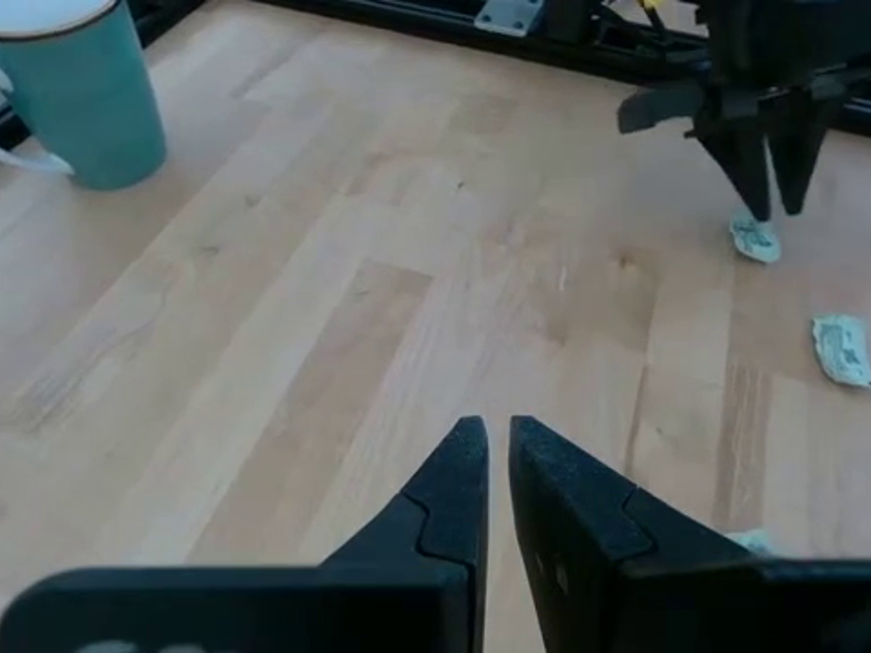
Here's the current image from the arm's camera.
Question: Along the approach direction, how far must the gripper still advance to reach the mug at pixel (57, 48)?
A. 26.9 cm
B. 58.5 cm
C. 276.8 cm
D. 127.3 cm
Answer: A

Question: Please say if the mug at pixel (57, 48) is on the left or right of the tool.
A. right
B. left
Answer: B

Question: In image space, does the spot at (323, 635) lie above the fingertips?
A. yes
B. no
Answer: B

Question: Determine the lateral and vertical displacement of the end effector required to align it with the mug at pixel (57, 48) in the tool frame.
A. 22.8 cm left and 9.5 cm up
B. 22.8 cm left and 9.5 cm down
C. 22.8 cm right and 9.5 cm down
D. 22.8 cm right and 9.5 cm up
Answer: A

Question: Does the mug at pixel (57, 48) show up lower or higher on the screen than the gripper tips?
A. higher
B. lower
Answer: A

